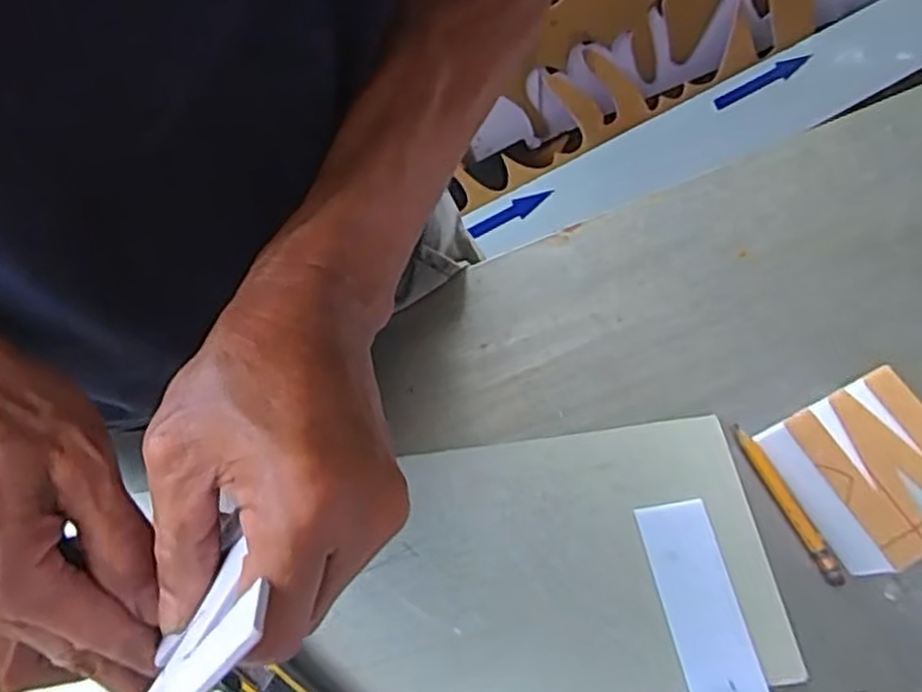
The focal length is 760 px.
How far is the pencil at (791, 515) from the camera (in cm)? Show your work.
Edges: (733, 426), (843, 586)
Physical size across the view ≈ 10.8 cm
Apparent size = sqrt((843 - 733)^2 + (586 - 426)^2) = 194 px
Depth = focal length * physical size / apparent size = 760 * 10.8 / 194 = 42.3 cm
